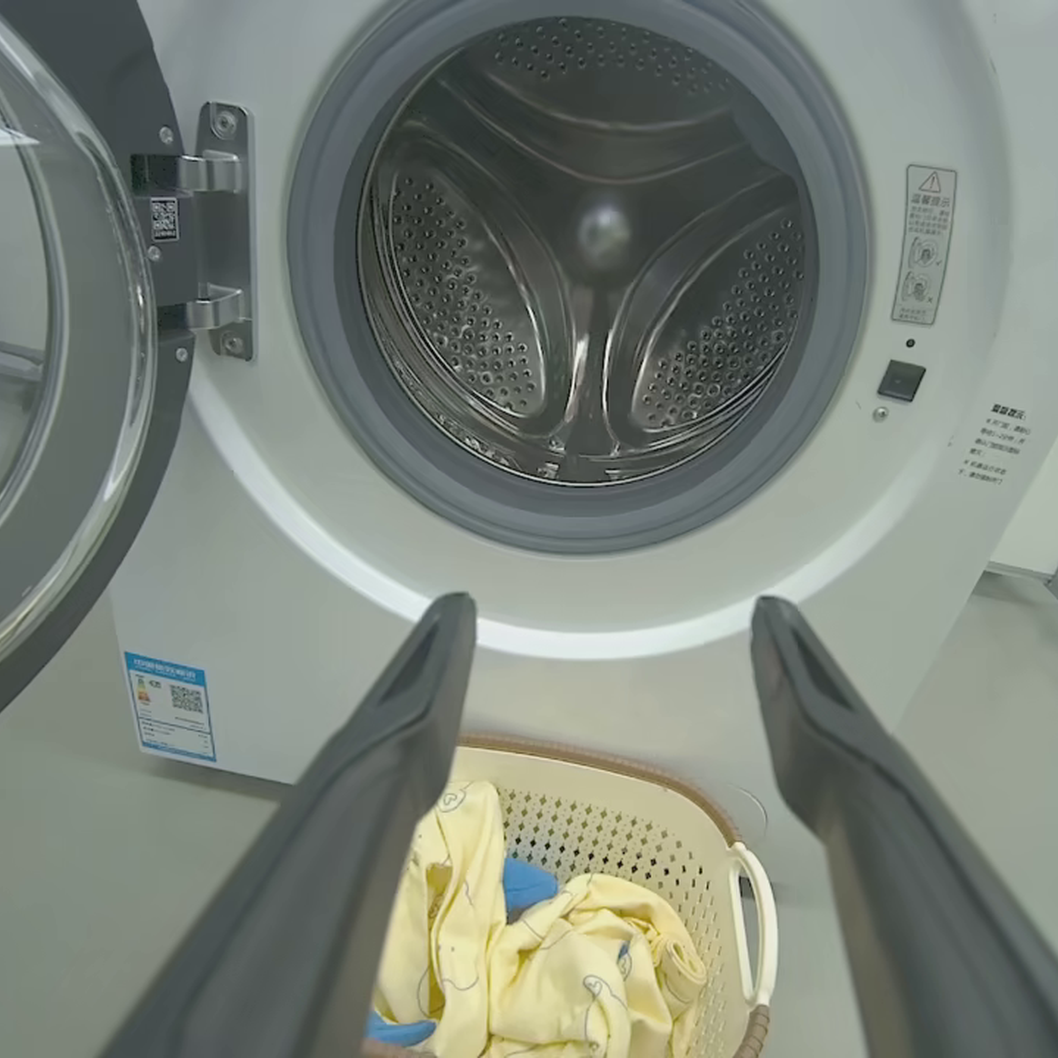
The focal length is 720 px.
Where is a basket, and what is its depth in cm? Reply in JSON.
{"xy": [606, 817], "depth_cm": 56.2}
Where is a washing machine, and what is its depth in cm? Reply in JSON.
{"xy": [293, 318], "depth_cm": 42.8}
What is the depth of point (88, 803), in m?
0.579
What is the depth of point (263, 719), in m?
0.563
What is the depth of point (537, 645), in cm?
51.8
